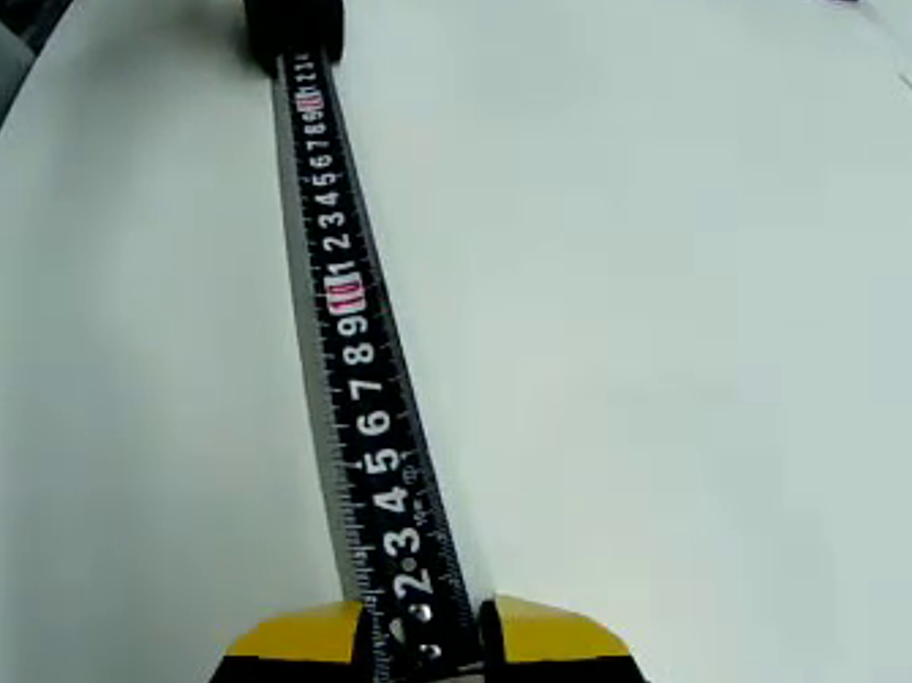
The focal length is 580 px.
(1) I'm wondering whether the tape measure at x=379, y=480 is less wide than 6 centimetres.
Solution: Yes
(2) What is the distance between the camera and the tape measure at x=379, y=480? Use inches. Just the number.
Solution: 5
